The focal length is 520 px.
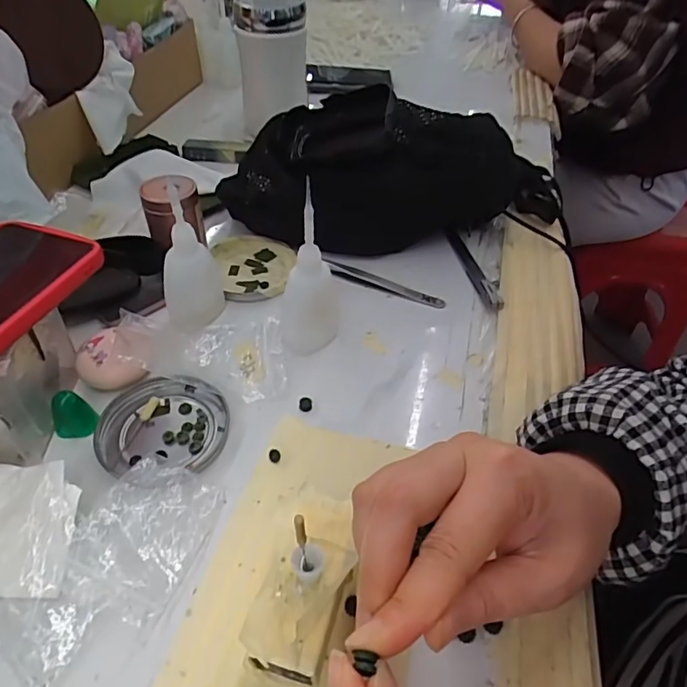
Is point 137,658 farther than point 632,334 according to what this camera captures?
No

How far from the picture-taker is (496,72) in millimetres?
837

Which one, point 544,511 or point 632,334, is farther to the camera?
point 632,334

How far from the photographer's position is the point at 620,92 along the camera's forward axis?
29.20 inches

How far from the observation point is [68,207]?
1.667 ft

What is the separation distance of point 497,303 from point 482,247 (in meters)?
0.090

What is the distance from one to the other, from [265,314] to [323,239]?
9.9 cm

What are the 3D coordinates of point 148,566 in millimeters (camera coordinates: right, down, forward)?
(-100, 114, 268)

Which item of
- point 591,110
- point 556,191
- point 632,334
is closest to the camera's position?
point 556,191

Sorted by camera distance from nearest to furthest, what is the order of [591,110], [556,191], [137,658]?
[137,658] < [556,191] < [591,110]

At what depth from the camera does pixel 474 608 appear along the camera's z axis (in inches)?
7.21

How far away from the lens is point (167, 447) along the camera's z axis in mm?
324

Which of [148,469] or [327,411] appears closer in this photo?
[148,469]

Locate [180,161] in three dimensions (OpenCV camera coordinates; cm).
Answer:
(-17.4, -19.3, 55.8)

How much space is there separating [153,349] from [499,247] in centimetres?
31.9

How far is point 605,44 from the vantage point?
0.733m

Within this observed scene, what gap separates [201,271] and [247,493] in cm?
16.1

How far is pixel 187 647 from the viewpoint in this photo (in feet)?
0.819

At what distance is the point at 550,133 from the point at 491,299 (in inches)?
14.36

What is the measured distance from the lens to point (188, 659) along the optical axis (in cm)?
24.6

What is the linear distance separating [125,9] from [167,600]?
2.095 feet

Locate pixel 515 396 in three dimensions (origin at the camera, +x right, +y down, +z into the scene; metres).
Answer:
(0.117, 0.036, 0.357)

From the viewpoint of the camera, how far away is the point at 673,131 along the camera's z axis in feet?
2.840
